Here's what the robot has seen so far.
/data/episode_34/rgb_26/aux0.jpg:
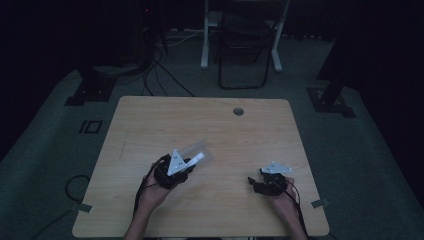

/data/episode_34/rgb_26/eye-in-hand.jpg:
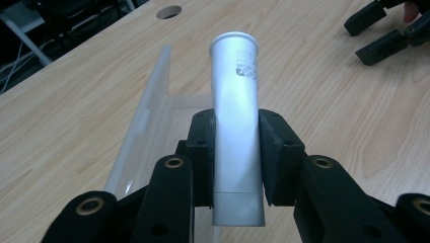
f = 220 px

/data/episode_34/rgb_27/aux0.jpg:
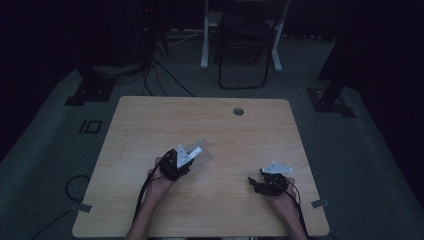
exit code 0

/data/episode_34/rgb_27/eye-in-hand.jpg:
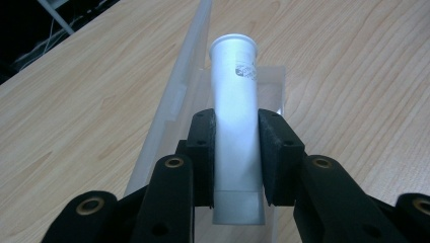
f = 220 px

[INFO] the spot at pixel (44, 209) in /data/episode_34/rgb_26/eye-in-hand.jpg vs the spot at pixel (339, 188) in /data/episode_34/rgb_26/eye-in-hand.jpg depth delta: 15.7 centimeters.
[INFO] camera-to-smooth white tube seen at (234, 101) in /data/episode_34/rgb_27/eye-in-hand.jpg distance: 10.0 centimeters.
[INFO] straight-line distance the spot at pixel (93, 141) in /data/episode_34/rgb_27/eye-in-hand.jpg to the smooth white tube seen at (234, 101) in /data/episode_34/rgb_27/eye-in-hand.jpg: 17.7 centimeters.
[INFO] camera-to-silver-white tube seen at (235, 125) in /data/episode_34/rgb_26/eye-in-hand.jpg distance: 9.5 centimeters.
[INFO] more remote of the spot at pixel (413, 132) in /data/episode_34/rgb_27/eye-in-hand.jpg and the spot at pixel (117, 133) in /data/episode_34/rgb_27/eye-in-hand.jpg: The spot at pixel (117, 133) in /data/episode_34/rgb_27/eye-in-hand.jpg.
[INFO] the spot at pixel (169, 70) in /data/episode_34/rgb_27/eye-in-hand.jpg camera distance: 24.4 centimeters.
